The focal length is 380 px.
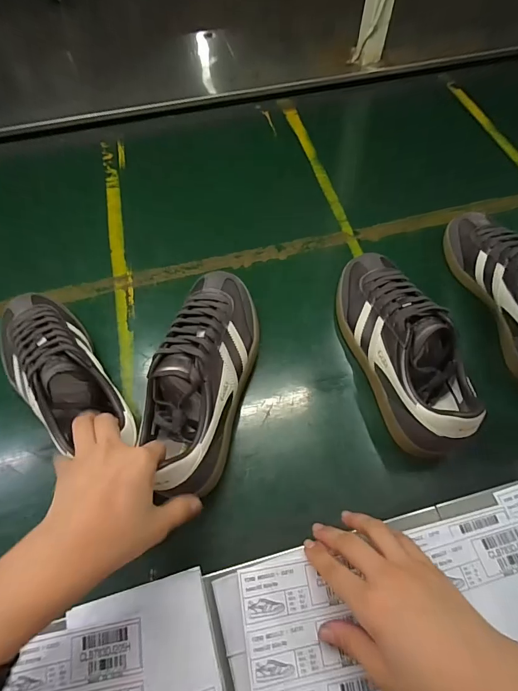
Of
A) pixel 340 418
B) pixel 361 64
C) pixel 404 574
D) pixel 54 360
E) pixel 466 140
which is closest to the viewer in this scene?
pixel 404 574

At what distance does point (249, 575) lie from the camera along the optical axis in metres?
0.317

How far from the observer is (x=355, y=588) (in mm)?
272

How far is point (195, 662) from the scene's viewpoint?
301mm

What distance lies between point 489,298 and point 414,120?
0.430 m

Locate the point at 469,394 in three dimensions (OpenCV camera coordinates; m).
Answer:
(0.213, 0.050, 0.381)

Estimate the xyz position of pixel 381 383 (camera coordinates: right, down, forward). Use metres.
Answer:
(0.140, 0.044, 0.432)

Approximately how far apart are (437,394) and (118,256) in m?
0.476

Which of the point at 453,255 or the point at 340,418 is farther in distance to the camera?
the point at 453,255

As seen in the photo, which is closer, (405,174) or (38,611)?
(38,611)

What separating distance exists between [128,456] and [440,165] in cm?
74.3

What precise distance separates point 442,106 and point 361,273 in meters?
0.448

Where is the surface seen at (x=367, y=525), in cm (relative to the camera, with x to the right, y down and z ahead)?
(9.1, 15.0, 31.4)

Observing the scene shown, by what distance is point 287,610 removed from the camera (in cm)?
30.8

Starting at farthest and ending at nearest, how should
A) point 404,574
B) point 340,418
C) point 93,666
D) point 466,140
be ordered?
point 466,140 > point 340,418 > point 93,666 > point 404,574

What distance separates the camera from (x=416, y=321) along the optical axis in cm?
39.5

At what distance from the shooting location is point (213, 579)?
1.103 feet

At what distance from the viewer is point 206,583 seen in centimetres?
33.7

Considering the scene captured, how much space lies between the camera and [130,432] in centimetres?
35.8

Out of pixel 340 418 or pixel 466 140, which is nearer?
pixel 340 418

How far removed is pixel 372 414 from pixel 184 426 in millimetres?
217

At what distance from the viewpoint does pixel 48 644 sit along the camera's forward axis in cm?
31.2

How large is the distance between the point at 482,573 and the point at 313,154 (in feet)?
2.112
